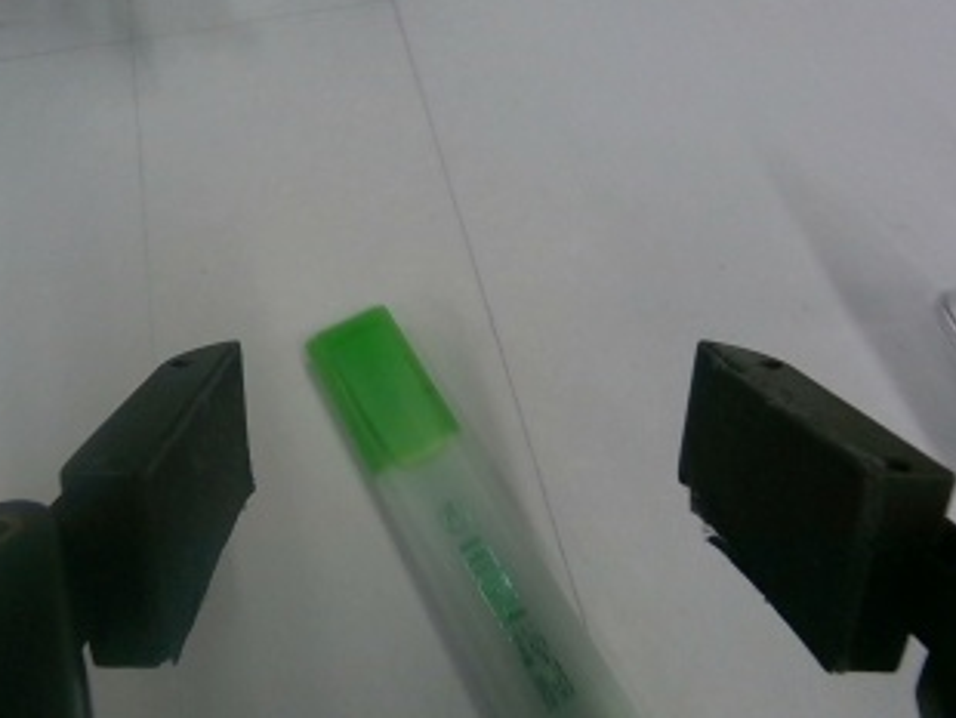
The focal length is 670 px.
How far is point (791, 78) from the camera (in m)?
0.22
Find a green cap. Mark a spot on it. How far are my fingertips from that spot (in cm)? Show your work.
Where the fingertips would meet: pixel (458, 399), depth ~ 11.2 cm
Green cap: pixel (390, 408), depth ~ 15.5 cm
Ahead = object depth - fingertip depth = 15.5 - 11.2 = 4.3 cm
Right of the fingertips ~ -1.2 cm
Down from the fingertips ~ 0.5 cm
Straight-line distance = sqrt(ahead**2 + right**2 + down**2) = sqrt(4.3**2 + (-1.2)**2 + 0.5**2) = 4.5 cm
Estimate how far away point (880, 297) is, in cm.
18.3
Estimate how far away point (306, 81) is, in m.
0.22
